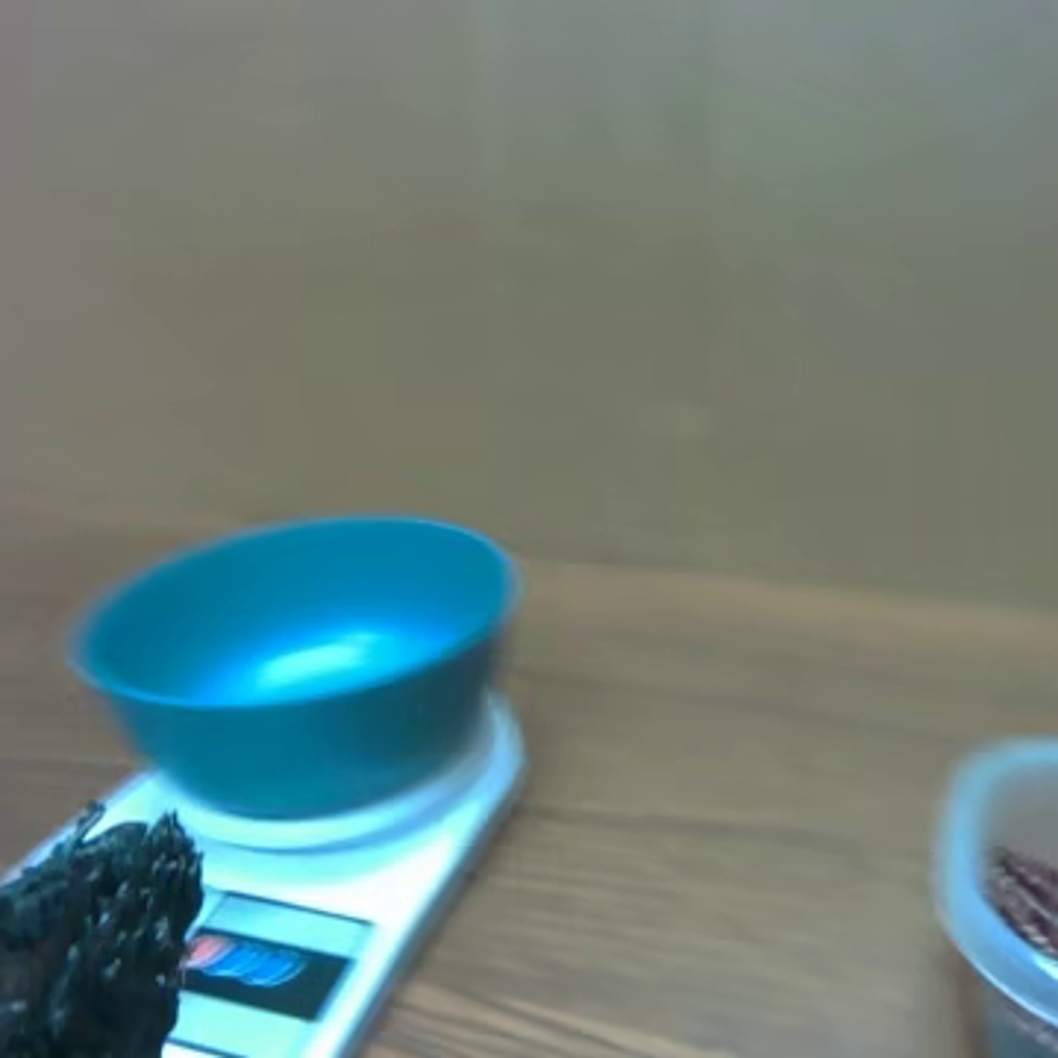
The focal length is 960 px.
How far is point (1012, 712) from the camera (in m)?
0.493
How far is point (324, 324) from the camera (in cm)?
68.8
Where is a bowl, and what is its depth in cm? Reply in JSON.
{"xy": [286, 659], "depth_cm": 45.1}
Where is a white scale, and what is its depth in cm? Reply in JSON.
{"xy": [333, 886], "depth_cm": 34.6}
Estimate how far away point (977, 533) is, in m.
0.600
